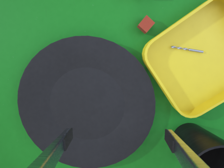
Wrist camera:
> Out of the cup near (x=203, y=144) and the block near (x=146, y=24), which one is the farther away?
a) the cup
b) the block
b
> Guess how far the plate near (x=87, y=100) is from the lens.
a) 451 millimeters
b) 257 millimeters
b
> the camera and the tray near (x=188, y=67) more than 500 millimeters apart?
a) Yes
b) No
b
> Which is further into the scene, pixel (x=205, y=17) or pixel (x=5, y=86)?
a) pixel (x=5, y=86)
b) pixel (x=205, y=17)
a
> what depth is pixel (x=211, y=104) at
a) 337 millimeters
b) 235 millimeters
b
